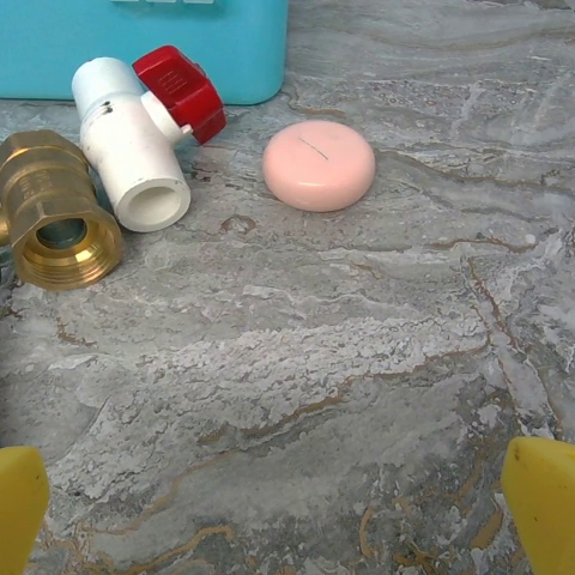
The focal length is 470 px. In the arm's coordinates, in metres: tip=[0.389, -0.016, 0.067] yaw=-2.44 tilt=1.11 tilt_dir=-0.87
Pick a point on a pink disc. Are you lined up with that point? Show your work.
Pink disc: at (319, 164)
Spot straight below the gripper: (276, 523)
Gap right in the image ≈ 0.021 m
Gap up in the image ≈ 0.133 m
Image right, in the arm's axes = (cos(yaw), sin(yaw)) = (cos(-2.44), sin(-2.44)) = (-0.764, -0.645)
Image up, in the arm's axes = (-sin(yaw), cos(yaw)) = (0.645, -0.764)
Move = gap right × image right + gap up × image up = 0.021 × (-0.764, -0.645) + 0.133 × (0.645, -0.764) = (0.070, -0.115) m
Target = tip + move = (0.389, -0.016) + (0.070, -0.115) = (0.459, -0.131) m
Distance to move = √(0.070² + (-0.115)²) = 0.135 m
Lined up (within 0.02 m)? 0.135 ≥ 0.02, so no
